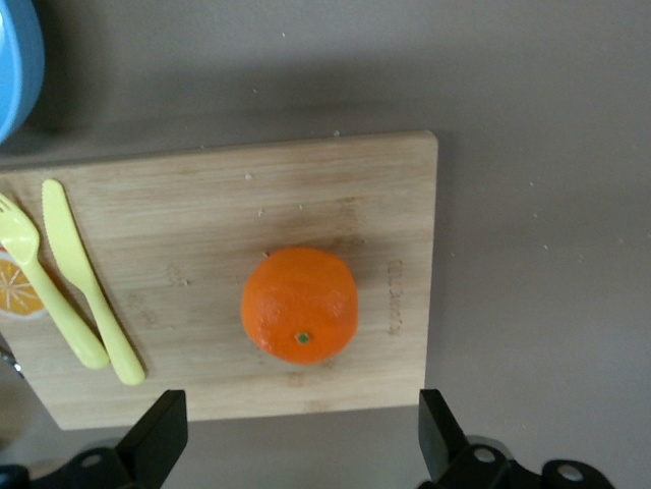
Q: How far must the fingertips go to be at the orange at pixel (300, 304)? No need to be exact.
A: 0.07 metres
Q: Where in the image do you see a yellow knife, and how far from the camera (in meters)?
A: (90, 285), 0.27 metres
